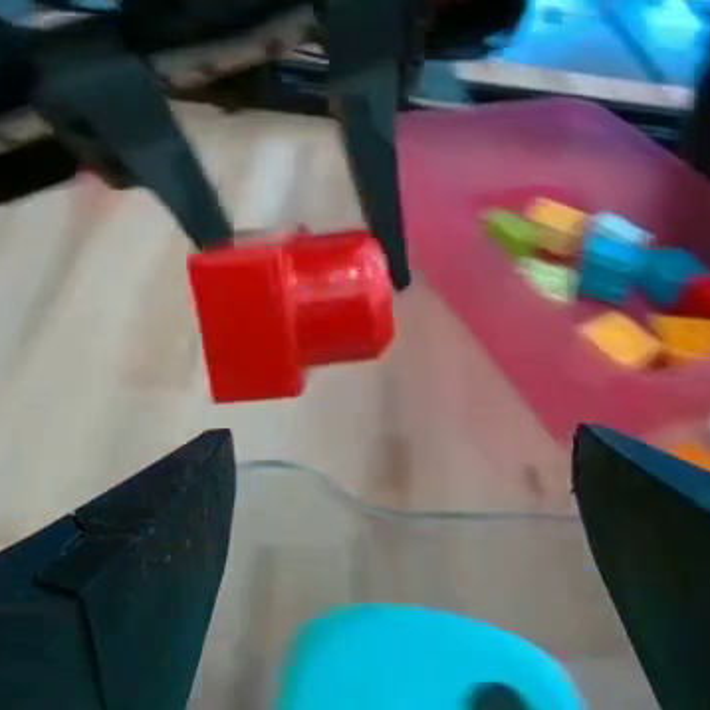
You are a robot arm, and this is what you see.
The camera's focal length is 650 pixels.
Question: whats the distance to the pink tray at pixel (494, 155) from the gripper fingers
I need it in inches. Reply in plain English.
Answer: About 16.5 inches straight-line.

